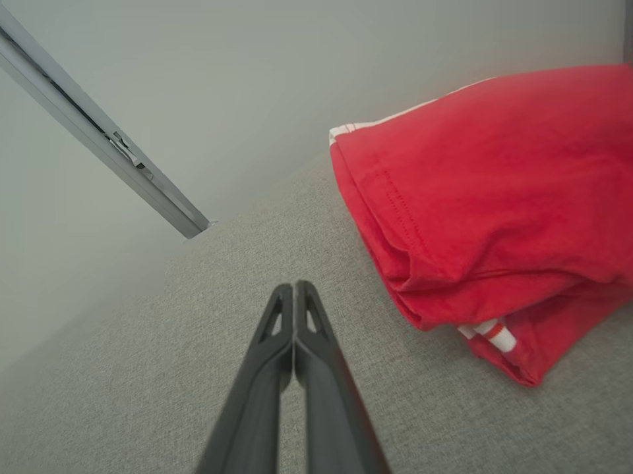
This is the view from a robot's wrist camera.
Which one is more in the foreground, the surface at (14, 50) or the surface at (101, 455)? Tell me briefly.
Closer: the surface at (101, 455)
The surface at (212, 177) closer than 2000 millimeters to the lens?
Yes.
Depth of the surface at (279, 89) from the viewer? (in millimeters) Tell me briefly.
It's roughly 633 millimeters from the lens.
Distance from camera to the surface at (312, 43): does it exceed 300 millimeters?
Yes.
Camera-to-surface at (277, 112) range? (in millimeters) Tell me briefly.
Depth: 656 millimeters.
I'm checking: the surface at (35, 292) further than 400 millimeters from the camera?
Yes.
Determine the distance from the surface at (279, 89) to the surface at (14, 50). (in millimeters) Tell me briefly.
It's about 449 millimeters.
